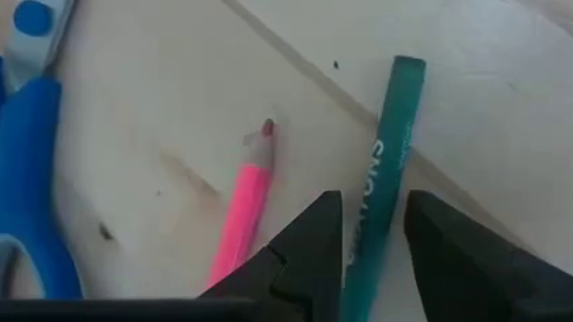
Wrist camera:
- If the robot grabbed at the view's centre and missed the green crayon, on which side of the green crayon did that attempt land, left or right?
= left
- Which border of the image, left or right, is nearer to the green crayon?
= right
